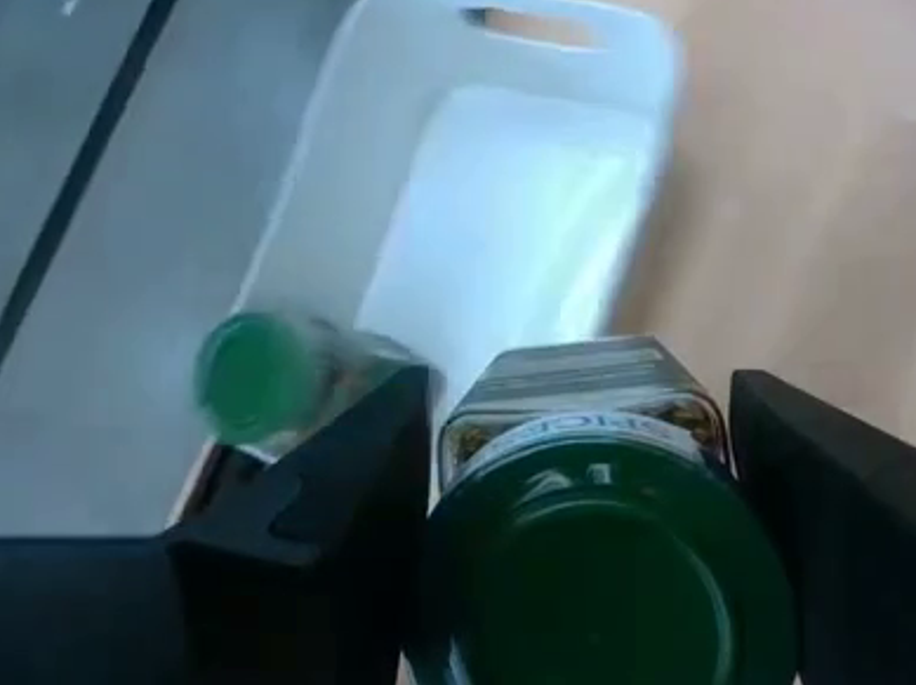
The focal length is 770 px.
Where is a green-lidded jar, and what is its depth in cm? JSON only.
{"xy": [608, 584], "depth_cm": 7.8}
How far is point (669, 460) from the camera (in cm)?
7.9
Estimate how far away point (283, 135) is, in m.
1.45
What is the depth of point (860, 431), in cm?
8.3
